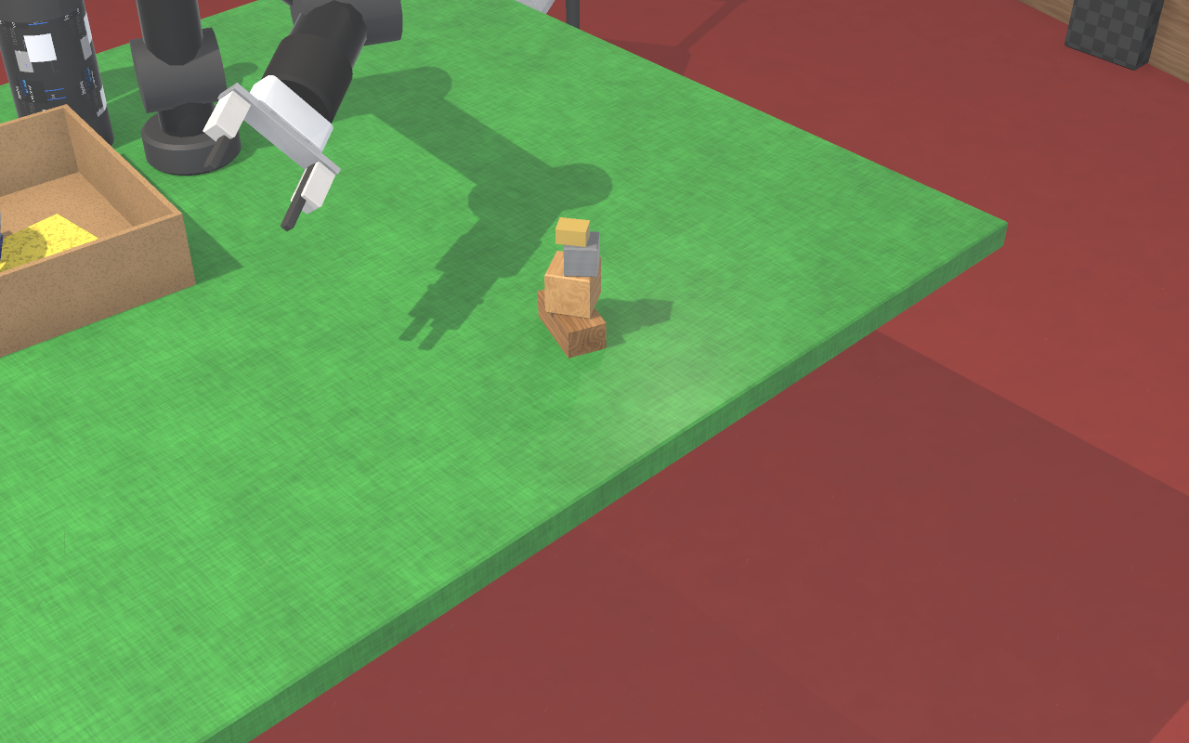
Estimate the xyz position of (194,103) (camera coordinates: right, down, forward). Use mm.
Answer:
(-399, -267, 1453)

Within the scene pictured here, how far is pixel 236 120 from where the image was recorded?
3.587 feet

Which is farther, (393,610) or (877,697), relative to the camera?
(877,697)

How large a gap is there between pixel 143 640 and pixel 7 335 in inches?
14.77

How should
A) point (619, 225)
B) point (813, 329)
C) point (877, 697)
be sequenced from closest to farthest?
1. point (813, 329)
2. point (619, 225)
3. point (877, 697)

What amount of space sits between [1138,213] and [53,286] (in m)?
2.334

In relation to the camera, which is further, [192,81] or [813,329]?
[192,81]

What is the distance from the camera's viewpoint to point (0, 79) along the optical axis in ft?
11.171

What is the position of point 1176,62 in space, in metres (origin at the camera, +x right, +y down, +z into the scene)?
(1.367, -0.726, 3.423)

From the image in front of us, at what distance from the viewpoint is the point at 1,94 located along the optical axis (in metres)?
1.618

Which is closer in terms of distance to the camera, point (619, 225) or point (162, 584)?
point (162, 584)

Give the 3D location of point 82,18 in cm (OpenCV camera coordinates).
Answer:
(-50.6, -34.9, 143.8)

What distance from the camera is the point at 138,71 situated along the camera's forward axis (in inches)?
55.50

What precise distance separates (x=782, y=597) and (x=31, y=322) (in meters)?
1.207

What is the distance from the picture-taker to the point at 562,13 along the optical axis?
371.0cm

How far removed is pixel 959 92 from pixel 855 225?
83.14 inches

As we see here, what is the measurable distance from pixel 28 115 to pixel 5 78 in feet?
7.208

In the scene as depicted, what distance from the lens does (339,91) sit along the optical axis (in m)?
1.154

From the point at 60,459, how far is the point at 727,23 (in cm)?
280.5

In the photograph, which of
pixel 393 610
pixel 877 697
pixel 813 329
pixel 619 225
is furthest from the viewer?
pixel 877 697

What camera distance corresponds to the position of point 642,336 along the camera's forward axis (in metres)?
1.263

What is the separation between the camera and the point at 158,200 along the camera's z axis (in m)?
1.299

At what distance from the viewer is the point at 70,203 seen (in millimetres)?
1428
